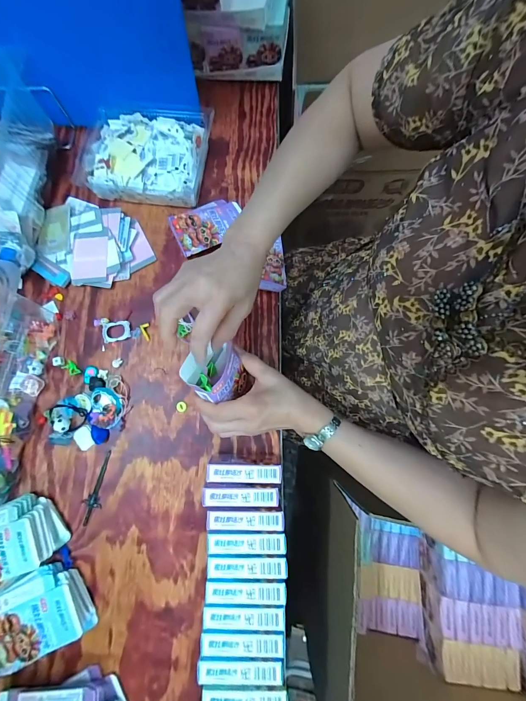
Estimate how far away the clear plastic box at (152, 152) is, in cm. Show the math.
Endpoints: (79, 158), (207, 158)
Real size ≈ 22.4 cm
Size in pixels = 207 − 79 = 128 px
Focal length ≈ 310 px
Distance from the camera = focal length × real size / size in pixels = 310 × 22.4 / 128 = 54.2 cm
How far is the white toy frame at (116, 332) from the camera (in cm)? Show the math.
Endpoints: (101, 331), (131, 331)
Real size ≈ 4.9 cm
Size in pixels = 131 − 101 = 30 px
Distance from the camera = focal length × real size / size in pixels = 310 × 4.9 / 30 = 50.6 cm
